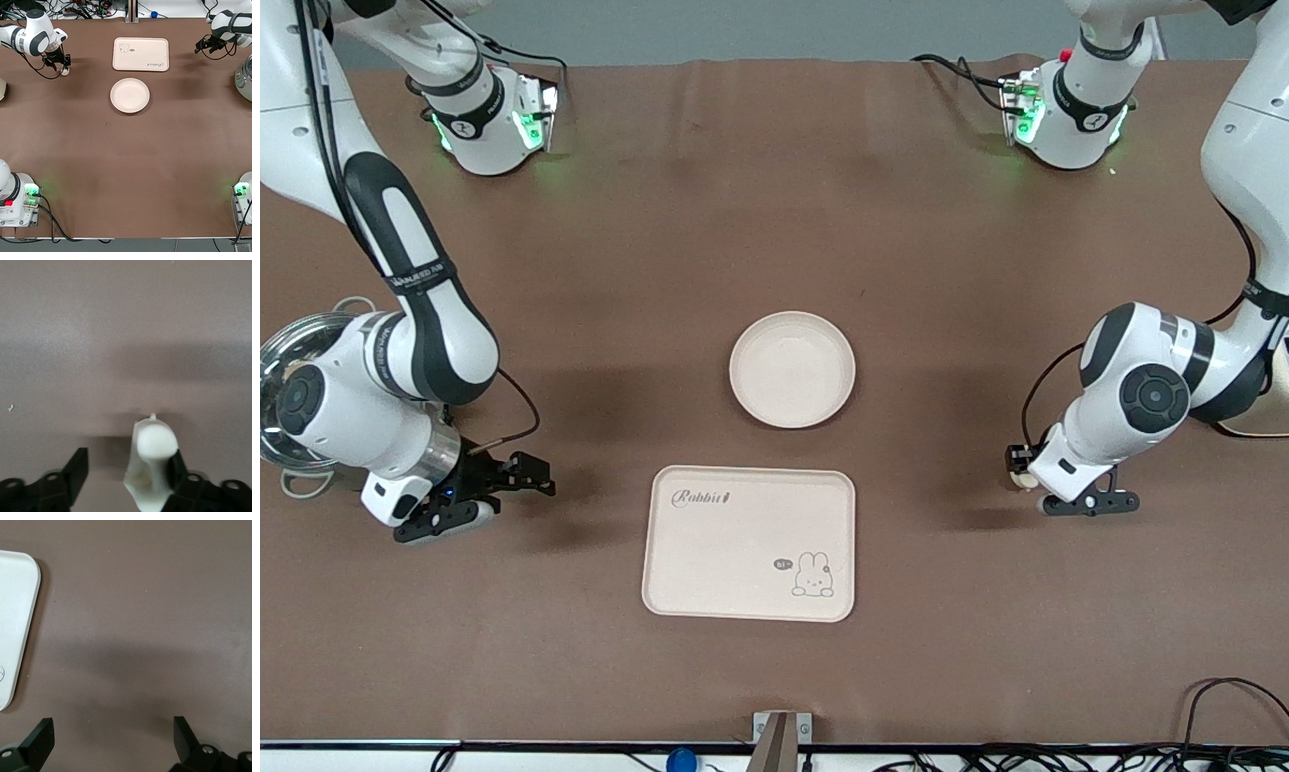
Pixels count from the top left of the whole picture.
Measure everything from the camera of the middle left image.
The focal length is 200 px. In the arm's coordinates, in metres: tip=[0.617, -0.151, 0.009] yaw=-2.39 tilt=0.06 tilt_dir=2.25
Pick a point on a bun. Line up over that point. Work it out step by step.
Bun: at (152, 461)
Going straight down, the gripper lands at: (128, 465)
Gap right in the picture ≈ 0.018 m
Gap up in the picture ≈ 0.016 m
Picture right, in the arm's axes = (cos(yaw), sin(yaw)) = (cos(-2.39), sin(-2.39)) = (-0.731, -0.683)
Picture up, in the arm's axes = (-sin(yaw), cos(yaw)) = (0.683, -0.731)
Move = gap right × picture right + gap up × picture up = 0.018 × (-0.731, -0.683) + 0.016 × (0.683, -0.731) = (-0.002, -0.024) m
Goal = tip + move = (0.617, -0.151) + (-0.002, -0.024) = (0.615, -0.175) m
Length of the move = √((-0.002)² + (-0.024)²) = 0.024 m
Lined up before the move (within 0.02 m)? 0.024 ≥ 0.02, so no
